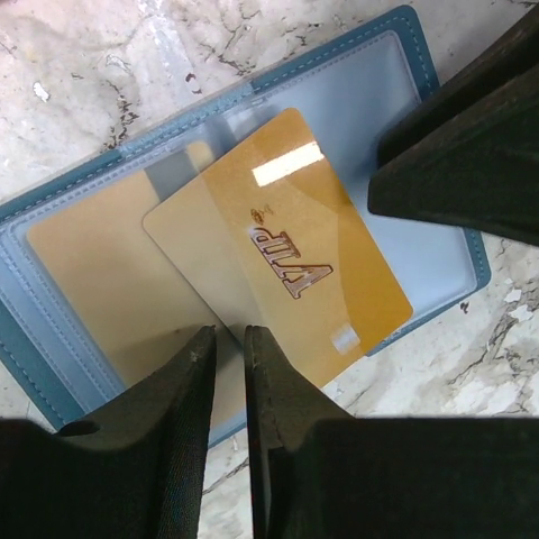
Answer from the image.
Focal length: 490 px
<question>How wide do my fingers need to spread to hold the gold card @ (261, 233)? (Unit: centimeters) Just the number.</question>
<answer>5.3</answer>
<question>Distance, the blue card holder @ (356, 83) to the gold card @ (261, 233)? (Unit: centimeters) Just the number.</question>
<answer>5.6</answer>
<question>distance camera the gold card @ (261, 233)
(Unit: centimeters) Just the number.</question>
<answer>14.4</answer>
